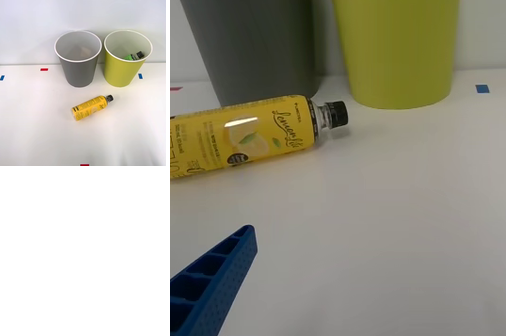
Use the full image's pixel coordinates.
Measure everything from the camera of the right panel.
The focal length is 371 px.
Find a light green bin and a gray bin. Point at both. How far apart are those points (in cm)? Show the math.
Light green bin: at (397, 11), depth ≈ 45.7 cm
Gray bin: at (249, 17), depth ≈ 47.8 cm
Difference in the image plane ≈ 19.2 cm
Depth difference = 47.8 − 45.7 = 2.1 cm
Total distance = √(difference in the image plane² + depth difference²) = √(19.2² + 2.1²) = 19.3 cm
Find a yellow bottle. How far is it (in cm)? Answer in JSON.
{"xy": [249, 136], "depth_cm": 38.3}
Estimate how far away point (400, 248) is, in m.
0.28
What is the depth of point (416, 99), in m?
0.52
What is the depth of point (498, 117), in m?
0.48
